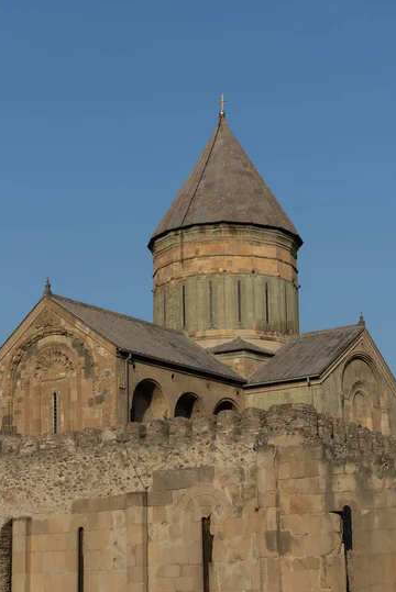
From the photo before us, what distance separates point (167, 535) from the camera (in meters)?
20.3

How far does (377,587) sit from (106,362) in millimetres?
14236

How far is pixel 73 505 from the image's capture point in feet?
71.3

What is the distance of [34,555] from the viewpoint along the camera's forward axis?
73.1ft

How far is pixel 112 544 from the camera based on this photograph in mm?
20987

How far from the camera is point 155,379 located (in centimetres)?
3185

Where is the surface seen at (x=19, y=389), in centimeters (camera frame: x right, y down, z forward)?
(-506, 265, 3306)

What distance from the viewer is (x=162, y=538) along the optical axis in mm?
20318

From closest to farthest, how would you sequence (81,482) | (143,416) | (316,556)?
1. (316,556)
2. (81,482)
3. (143,416)

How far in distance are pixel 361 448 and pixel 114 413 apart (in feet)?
37.3

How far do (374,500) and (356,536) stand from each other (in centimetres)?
67

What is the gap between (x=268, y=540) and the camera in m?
18.9

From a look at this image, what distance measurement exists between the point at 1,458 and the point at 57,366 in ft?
30.1

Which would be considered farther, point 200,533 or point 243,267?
point 243,267

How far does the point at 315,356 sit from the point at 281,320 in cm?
297

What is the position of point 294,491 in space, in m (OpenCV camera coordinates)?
(1.56, 3.17, 18.88)

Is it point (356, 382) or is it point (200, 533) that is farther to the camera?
point (356, 382)

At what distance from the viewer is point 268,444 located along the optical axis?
63.4 feet

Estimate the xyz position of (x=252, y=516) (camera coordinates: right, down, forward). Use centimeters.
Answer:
(90, 366, 1929)

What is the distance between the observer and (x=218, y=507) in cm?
1973

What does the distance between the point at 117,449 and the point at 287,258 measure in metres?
17.9

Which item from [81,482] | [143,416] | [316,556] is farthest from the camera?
[143,416]

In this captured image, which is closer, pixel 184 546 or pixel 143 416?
pixel 184 546
